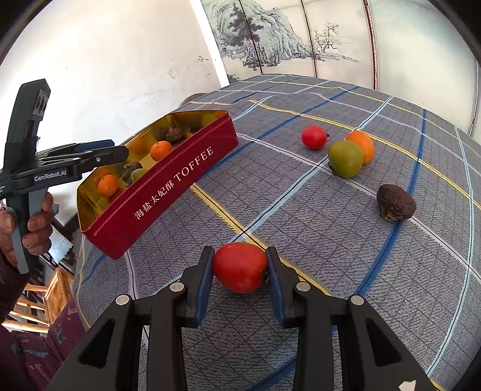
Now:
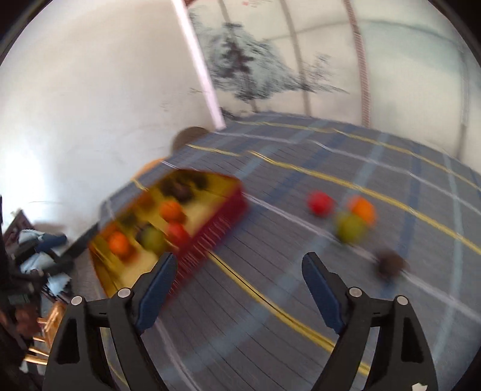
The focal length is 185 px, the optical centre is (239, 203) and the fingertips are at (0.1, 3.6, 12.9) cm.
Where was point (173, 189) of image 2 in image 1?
[167, 135]
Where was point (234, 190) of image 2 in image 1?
[221, 121]
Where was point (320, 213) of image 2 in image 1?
[314, 145]
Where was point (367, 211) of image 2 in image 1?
[367, 145]
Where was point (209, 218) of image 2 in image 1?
[191, 146]
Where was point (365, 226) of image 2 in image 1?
[363, 159]
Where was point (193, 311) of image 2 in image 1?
[162, 239]
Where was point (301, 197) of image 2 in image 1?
[295, 134]
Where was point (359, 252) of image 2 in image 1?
[355, 186]
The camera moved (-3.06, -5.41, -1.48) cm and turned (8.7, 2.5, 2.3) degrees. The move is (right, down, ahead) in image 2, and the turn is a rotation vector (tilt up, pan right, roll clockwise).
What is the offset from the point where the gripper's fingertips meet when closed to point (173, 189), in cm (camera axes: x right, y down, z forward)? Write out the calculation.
Same point in image 1: (167, 135)
Lens distortion: too large to triangulate
Estimated depth ≈ 34.3 cm
Right of the camera ≈ -13.0 cm
Down from the camera ≈ -2.7 cm
From the fingertips = (right, down, depth) - fingertips = (-13.0, -2.7, 34.3) - (0.1, 3.6, 12.9) = (-13.1, -6.3, 21.4) cm
Between the fingers? no
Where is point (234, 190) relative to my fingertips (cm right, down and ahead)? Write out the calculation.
Same point in image 1: (221, 121)
Lens distortion: too large to triangulate
Estimated depth ≈ 24.2 cm
Right of the camera = (x - centre x) × depth / focal length = (234 - 239) × 24.2 / 185 = -0.7 cm
Down from the camera = (y - centre y) × depth / focal length = (190 - 203) × 24.2 / 185 = -1.7 cm
From the fingertips = (right, down, depth) - fingertips = (-0.7, -1.7, 24.2) - (0.1, 3.6, 12.9) = (-0.8, -5.3, 11.3) cm
Between the fingers? no
